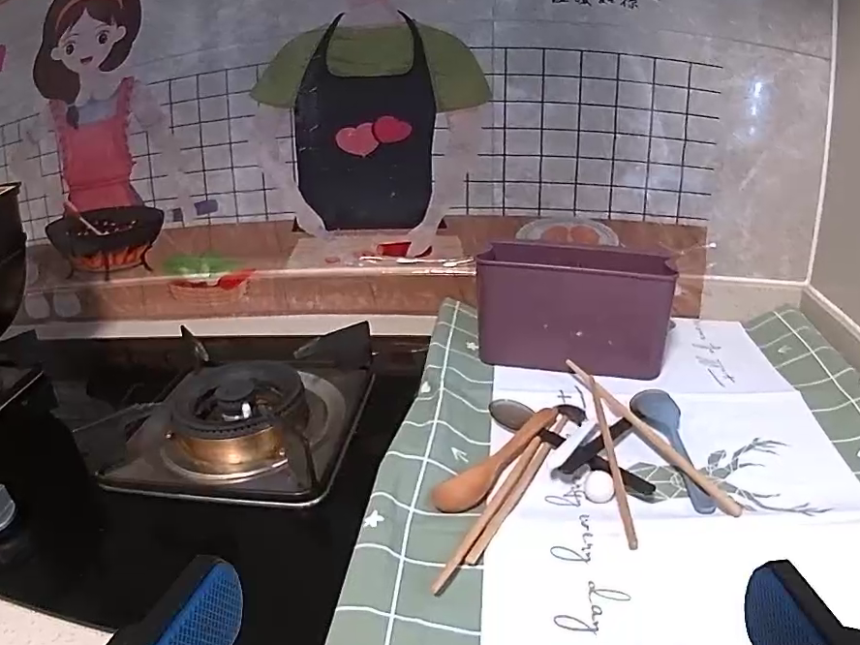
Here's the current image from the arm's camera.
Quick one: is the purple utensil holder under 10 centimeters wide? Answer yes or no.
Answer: no
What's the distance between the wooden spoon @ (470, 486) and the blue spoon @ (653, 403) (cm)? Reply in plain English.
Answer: Straight-line distance, the wooden spoon @ (470, 486) to the blue spoon @ (653, 403): 19.3 centimeters.
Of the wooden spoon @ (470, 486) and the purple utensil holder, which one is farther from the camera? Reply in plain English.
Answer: Of the pair the purple utensil holder and the wooden spoon @ (470, 486), the one farther out is the purple utensil holder.
